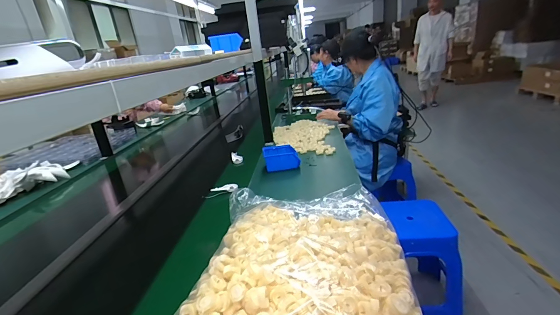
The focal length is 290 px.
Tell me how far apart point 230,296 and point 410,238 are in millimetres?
933

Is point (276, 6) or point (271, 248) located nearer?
point (271, 248)

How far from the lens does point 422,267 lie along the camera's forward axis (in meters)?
1.587

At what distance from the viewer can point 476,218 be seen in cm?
199.7

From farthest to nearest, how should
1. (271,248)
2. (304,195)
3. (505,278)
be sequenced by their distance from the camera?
(505,278)
(304,195)
(271,248)

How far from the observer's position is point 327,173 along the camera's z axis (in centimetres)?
110.1

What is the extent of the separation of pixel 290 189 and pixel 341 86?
76.75 inches

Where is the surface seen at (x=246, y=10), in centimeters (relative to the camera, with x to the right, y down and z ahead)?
(-14.4, -64.2, 128.0)

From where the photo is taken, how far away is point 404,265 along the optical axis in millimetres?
577

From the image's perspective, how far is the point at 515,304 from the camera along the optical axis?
136.4 centimetres

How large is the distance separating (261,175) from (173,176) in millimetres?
1409

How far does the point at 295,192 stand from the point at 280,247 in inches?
16.02

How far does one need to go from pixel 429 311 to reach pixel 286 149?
944mm

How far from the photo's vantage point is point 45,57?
18.54 inches

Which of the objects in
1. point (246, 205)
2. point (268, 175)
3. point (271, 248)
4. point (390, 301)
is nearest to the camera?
point (390, 301)

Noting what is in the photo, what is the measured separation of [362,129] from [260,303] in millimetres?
1243

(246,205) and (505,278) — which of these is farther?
(505,278)

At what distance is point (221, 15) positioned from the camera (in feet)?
5.972

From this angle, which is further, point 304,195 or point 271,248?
point 304,195

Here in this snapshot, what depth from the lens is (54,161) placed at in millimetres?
1534

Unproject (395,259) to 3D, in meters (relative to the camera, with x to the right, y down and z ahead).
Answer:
(0.231, 0.206, 0.590)

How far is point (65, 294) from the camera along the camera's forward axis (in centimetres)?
125.2

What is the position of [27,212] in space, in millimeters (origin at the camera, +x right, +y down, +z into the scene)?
(-1045, 230, 1217)
